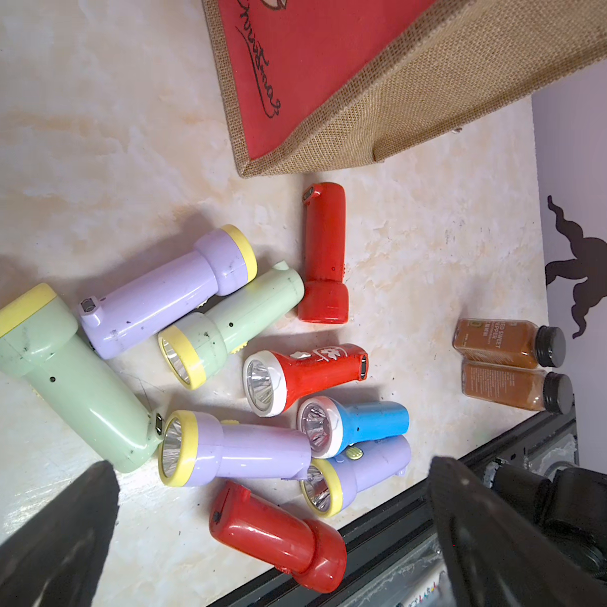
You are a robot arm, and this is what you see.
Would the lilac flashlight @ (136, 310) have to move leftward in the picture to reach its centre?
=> No.
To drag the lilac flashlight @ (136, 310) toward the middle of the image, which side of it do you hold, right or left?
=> Right.
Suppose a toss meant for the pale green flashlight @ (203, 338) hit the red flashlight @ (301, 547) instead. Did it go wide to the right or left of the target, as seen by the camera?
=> Right.
